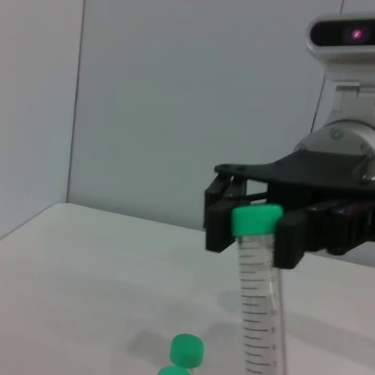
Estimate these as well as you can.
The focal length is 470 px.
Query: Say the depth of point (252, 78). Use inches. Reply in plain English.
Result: Roughly 29.4 in from the viewpoint.
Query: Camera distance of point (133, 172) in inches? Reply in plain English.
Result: 32.0 in or so.
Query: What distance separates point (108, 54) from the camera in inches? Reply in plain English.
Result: Somewhere near 30.2 in.
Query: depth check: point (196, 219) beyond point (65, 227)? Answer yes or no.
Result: yes
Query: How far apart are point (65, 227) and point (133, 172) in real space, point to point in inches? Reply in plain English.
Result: I'd say 6.4 in.
